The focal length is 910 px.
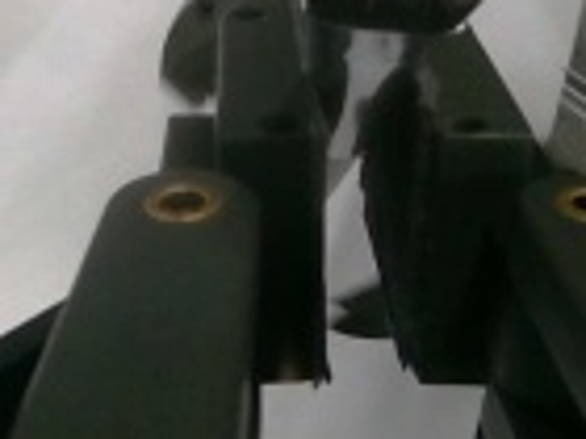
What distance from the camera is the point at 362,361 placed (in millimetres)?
234

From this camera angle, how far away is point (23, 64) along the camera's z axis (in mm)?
227

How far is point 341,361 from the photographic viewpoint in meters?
0.231

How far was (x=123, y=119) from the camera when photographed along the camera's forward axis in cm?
23.4

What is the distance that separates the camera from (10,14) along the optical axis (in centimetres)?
23.2

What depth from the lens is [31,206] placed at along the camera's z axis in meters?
0.211

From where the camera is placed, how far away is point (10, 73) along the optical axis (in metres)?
0.224
